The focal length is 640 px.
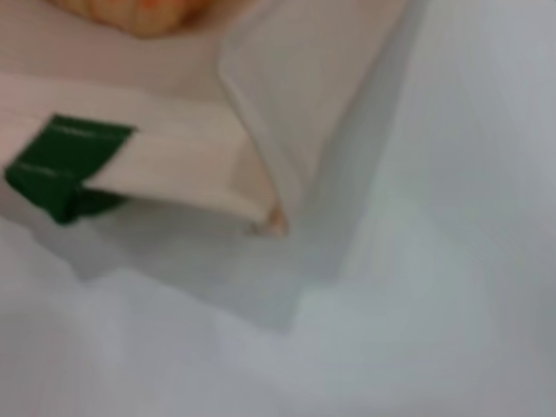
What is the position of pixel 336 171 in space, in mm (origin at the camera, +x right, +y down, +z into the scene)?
(24, -15, 261)

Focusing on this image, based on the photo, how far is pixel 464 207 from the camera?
0.843 ft

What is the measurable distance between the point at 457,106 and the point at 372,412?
5.57 inches

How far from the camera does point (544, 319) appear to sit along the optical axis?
0.235 m

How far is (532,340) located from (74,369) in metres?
0.159

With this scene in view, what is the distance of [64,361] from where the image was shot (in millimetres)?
212

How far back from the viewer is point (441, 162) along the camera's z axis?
26.7 cm

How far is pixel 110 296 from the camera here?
0.225 meters

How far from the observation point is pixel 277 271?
0.235 metres

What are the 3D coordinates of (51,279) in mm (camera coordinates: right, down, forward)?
(-80, 25, 226)

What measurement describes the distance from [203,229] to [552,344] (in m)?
0.132

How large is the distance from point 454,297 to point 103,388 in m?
0.127

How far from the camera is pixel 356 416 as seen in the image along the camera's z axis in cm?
21.1

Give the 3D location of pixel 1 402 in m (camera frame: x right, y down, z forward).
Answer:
(-0.088, 0.062, 0.204)

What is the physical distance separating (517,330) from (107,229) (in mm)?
154

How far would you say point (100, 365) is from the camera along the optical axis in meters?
0.212

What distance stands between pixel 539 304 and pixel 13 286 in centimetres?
18.9

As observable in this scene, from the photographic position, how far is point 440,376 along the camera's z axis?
0.221m
